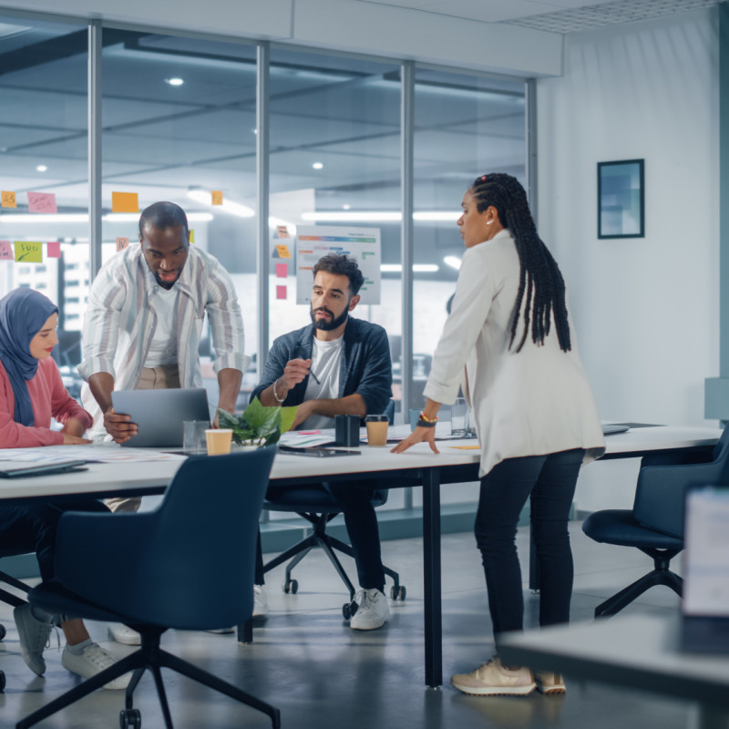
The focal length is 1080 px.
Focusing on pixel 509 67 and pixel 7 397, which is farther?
pixel 509 67

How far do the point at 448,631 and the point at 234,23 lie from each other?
126 inches

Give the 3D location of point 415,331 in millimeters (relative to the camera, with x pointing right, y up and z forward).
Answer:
(302, 195, 6316)

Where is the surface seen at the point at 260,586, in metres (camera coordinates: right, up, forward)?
(-0.41, -0.87, 4.24)

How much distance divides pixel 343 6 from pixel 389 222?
1209 millimetres

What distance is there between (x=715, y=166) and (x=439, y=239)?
5.23 ft

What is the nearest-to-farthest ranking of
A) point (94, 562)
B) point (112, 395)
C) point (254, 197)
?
point (94, 562), point (112, 395), point (254, 197)

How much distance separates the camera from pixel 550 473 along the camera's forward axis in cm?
320

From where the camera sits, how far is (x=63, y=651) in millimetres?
3424

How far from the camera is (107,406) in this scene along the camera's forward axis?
3801 mm

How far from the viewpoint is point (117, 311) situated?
13.1 ft

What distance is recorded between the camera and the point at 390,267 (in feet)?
20.4

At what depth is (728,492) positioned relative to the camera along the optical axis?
1.47m

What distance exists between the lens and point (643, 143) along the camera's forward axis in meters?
6.23

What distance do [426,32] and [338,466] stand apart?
3.68 metres

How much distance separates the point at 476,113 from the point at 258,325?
1.98m

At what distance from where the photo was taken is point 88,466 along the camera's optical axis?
9.76ft

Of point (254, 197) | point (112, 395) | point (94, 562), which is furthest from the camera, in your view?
point (254, 197)

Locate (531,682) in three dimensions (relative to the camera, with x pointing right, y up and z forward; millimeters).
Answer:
(510, -968, 3283)

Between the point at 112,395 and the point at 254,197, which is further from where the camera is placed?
the point at 254,197

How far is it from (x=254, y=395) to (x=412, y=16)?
119 inches

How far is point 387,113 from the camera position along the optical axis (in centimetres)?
617
